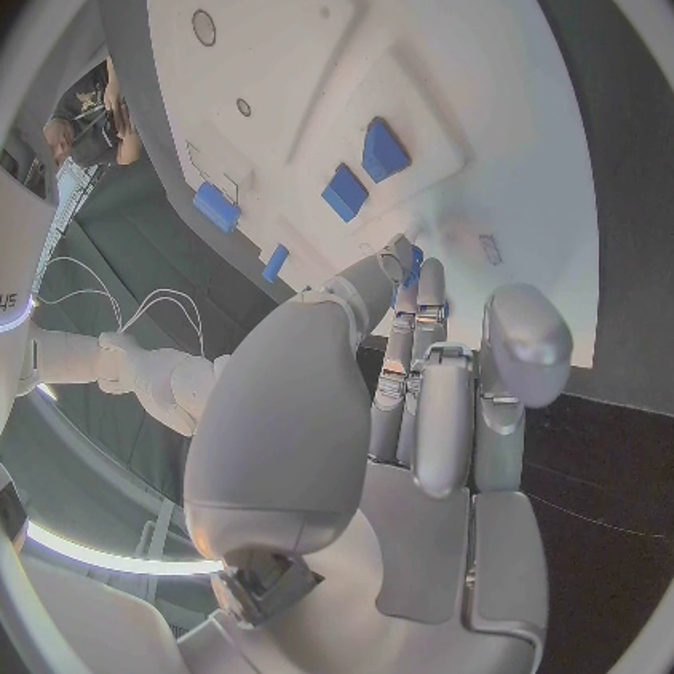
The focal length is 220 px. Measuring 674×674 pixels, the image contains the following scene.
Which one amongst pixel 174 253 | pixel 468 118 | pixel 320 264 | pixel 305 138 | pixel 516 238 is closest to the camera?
pixel 468 118

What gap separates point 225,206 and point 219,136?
107 mm

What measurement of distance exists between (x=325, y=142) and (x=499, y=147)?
92mm

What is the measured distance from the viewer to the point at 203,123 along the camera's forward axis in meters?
0.143

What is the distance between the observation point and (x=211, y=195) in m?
0.237

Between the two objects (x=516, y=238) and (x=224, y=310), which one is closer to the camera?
(x=516, y=238)

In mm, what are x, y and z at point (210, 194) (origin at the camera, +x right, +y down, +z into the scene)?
(-170, -149, 235)

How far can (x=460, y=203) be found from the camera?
0.094m

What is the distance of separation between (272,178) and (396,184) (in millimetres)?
122

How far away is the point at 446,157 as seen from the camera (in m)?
0.074

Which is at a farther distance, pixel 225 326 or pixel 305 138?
pixel 225 326

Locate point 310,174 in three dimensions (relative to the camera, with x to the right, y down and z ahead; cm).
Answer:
(-2.0, -9.3, 13.9)

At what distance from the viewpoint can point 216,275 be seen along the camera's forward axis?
1.169 metres

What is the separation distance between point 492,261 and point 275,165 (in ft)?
0.545

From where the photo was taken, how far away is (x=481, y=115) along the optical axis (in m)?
0.056

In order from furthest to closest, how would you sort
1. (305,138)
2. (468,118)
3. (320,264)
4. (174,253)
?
(174,253) → (320,264) → (305,138) → (468,118)

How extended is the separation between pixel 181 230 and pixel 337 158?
55.88 inches

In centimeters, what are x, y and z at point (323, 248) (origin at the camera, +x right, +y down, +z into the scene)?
(-1.5, -7.4, 21.7)

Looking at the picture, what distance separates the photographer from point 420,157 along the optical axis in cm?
8.1

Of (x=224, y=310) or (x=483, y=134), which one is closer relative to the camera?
(x=483, y=134)

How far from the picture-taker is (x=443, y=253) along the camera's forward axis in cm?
12.9

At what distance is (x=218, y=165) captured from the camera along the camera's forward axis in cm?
16.0

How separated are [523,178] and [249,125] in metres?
0.170
